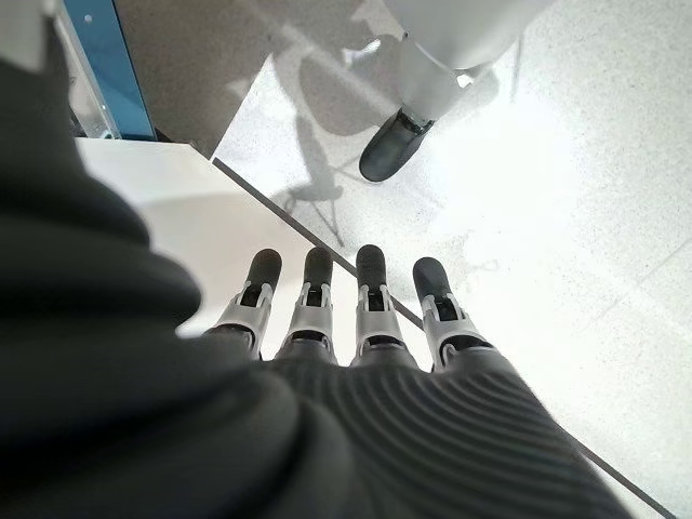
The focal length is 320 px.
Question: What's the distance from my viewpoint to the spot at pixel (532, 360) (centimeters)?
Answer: 57.0

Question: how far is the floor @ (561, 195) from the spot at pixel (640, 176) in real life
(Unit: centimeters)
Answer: 10.0

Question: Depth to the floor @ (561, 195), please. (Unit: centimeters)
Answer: 48.4

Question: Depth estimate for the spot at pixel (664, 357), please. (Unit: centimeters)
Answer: 50.6

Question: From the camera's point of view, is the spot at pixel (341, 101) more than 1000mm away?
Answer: no

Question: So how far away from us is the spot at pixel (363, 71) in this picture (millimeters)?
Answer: 512

